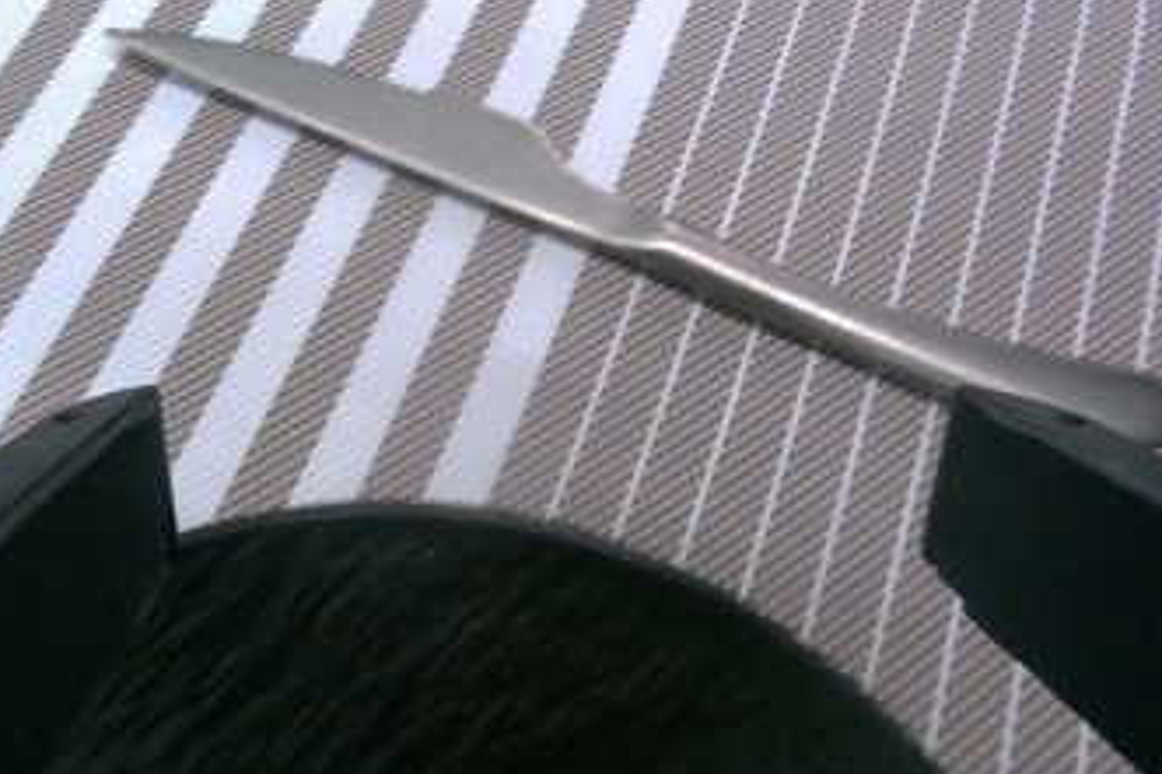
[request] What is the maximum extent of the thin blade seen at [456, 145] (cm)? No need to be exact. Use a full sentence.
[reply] The physical length of the thin blade seen at [456, 145] comes to roughly 11 cm.
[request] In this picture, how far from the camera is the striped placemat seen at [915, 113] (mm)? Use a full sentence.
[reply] The distance from the camera to the striped placemat seen at [915, 113] is 172 mm.
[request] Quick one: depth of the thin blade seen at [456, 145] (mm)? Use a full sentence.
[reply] Relative to the camera, the thin blade seen at [456, 145] sits at a depth of 162 mm.
